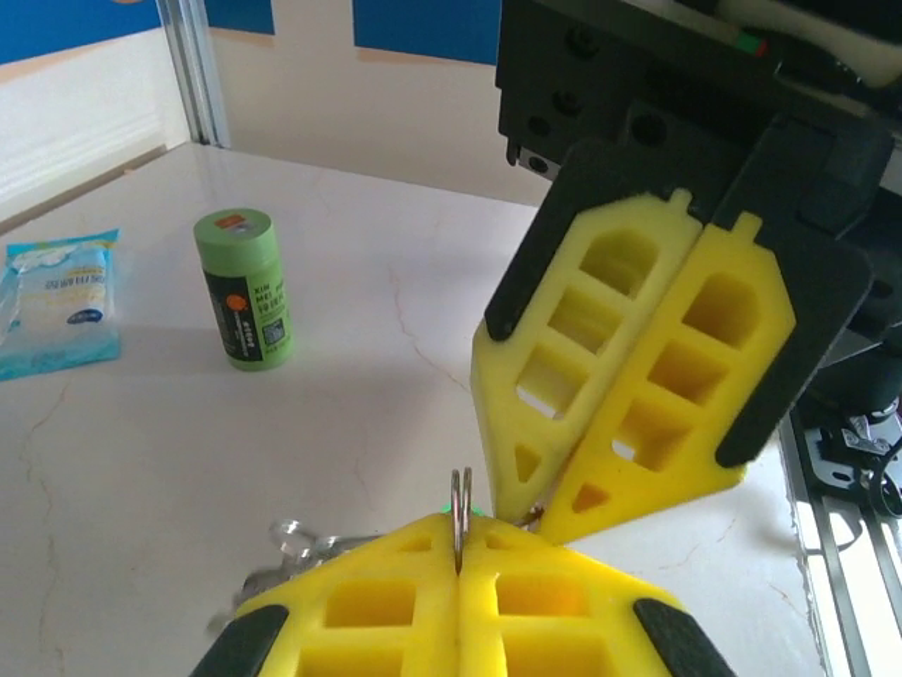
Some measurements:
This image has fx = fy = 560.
Would it be wrong to say the green cylinder located at (236, 240) is in the left half of the picture? no
A point one quarter of the way from the blue packet located at (58, 325) toward the green cylinder located at (236, 240) lies on which side of the blue packet located at (58, 325), right or left? right
To get the blue packet located at (58, 325) centred in the shot as soon as possible, should the camera turn left or right? left
